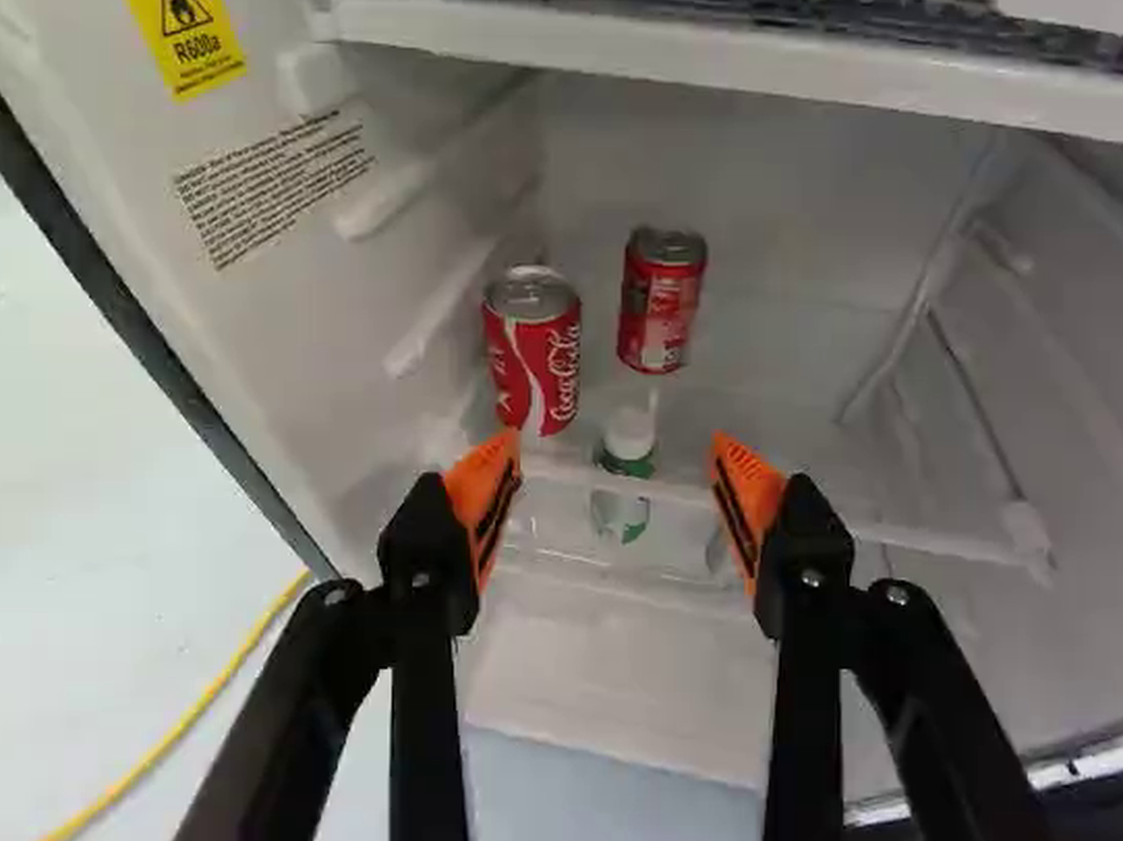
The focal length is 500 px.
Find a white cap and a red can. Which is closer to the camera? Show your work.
White cap: pixel (628, 429), depth: about 38.8 cm
Red can: pixel (533, 305), depth: about 28.6 cm
Depths: 28.6 < 38.8
Closer: red can
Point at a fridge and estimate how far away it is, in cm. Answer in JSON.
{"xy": [293, 92], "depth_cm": 17.3}
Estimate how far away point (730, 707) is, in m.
0.564
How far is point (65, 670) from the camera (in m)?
0.528
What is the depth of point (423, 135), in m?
0.256
